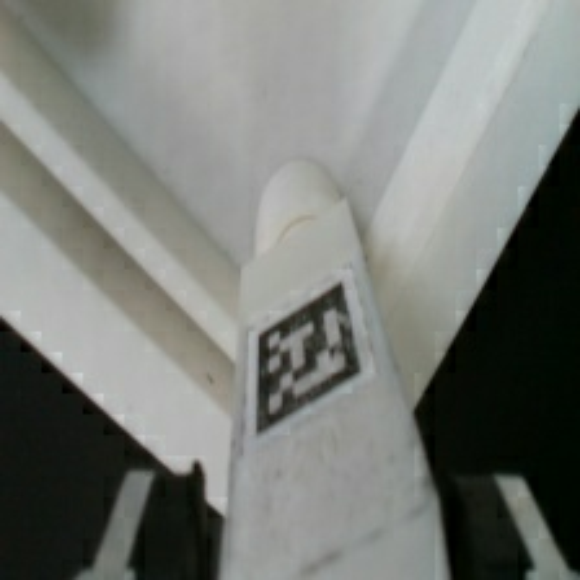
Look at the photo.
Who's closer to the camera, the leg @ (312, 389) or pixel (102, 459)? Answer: The closer one is the leg @ (312, 389).
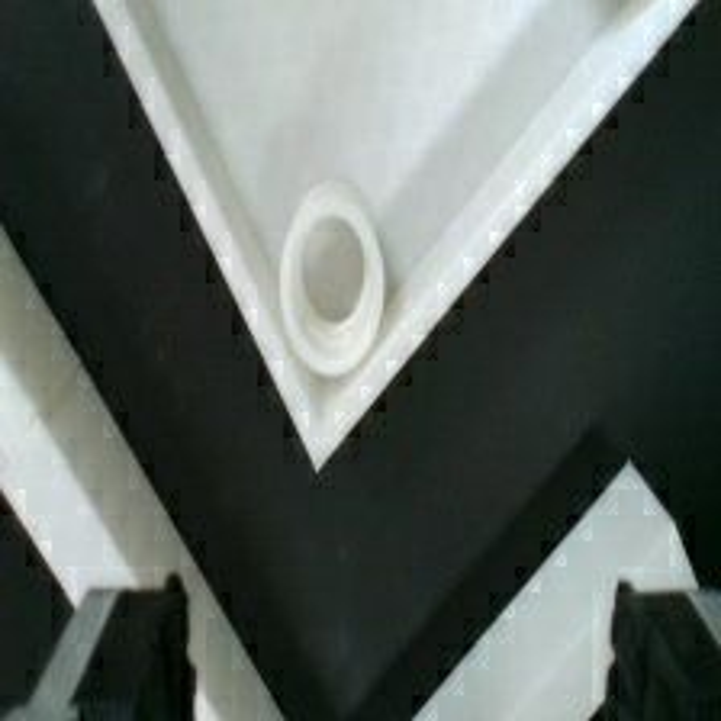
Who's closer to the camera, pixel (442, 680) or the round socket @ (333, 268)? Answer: The closer one is the round socket @ (333, 268).
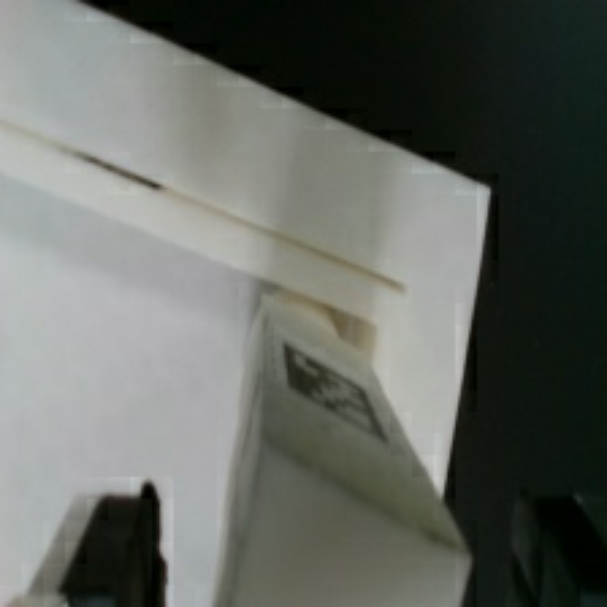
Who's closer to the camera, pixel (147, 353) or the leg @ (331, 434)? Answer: The closer one is the leg @ (331, 434).
